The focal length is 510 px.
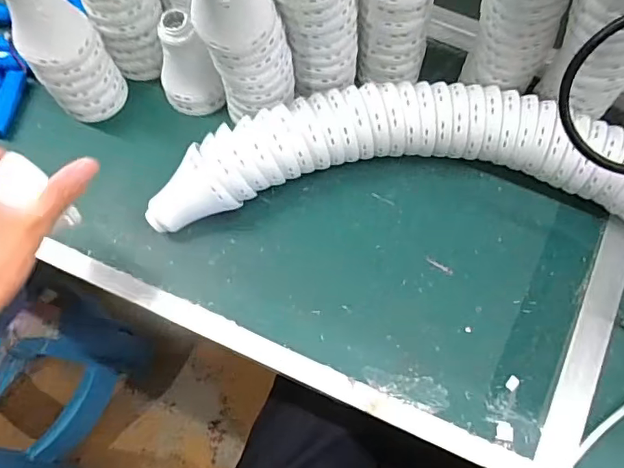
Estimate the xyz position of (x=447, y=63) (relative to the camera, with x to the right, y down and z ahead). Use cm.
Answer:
(14.2, -17.7, 54.7)

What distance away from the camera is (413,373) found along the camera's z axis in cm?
42.6

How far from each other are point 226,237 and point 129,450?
822 millimetres

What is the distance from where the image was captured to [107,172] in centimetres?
52.4

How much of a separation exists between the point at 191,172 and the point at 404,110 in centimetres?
19.1

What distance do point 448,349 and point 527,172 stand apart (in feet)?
0.581

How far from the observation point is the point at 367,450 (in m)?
0.525

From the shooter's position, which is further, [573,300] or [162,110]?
[162,110]

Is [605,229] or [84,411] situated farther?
[84,411]

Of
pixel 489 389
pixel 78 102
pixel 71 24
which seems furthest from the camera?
pixel 78 102

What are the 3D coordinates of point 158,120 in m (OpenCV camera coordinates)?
(-0.154, -0.113, 0.540)

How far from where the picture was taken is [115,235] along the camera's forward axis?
491mm

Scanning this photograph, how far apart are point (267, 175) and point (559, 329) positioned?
0.289 meters

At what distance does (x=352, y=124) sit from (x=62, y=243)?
285mm

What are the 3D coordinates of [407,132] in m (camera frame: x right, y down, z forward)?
(0.085, -0.089, 0.461)

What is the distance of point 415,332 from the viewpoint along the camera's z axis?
441 mm

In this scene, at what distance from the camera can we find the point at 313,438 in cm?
51.6

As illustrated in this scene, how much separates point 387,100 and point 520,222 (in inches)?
6.64

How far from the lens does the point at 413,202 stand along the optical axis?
48.6 centimetres

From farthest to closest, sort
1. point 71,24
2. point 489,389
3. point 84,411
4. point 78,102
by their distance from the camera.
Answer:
point 84,411 → point 78,102 → point 71,24 → point 489,389

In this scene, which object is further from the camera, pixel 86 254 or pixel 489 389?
pixel 86 254

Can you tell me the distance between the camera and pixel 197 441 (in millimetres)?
1101

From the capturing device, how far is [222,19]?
39.9 centimetres
